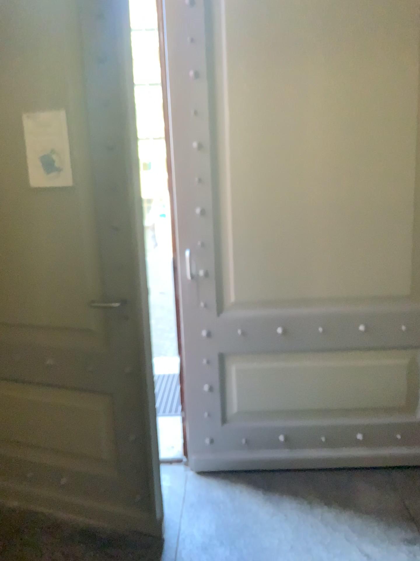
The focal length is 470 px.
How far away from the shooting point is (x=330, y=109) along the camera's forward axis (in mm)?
2152

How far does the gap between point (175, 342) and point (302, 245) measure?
80cm

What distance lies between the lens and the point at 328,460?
2.46 m

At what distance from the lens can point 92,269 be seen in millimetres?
1951

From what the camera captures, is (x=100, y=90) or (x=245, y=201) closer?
(x=100, y=90)

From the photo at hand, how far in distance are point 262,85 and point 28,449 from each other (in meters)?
2.03

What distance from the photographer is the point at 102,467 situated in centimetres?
214

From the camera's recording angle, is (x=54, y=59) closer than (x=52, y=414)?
Yes

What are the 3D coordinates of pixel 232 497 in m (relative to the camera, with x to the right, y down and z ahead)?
(0.11, 1.07, 2.27)

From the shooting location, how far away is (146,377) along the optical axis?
1.92m

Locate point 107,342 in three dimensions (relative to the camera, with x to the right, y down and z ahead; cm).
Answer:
(-43, 28, 198)

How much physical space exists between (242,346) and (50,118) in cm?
136

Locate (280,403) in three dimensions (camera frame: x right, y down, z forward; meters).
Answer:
(0.37, 0.66, 2.44)

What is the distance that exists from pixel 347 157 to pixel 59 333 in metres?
1.53

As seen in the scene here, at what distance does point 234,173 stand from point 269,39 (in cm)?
60

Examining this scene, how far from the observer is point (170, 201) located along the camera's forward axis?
224 centimetres

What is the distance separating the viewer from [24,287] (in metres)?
2.11

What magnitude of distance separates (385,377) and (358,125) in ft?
4.07

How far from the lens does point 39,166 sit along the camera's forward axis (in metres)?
1.94

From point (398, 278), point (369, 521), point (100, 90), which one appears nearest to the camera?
point (100, 90)

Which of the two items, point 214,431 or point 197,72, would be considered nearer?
point 197,72

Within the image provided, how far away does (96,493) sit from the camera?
2.16 metres

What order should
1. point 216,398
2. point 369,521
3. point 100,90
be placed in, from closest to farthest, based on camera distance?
point 100,90
point 369,521
point 216,398
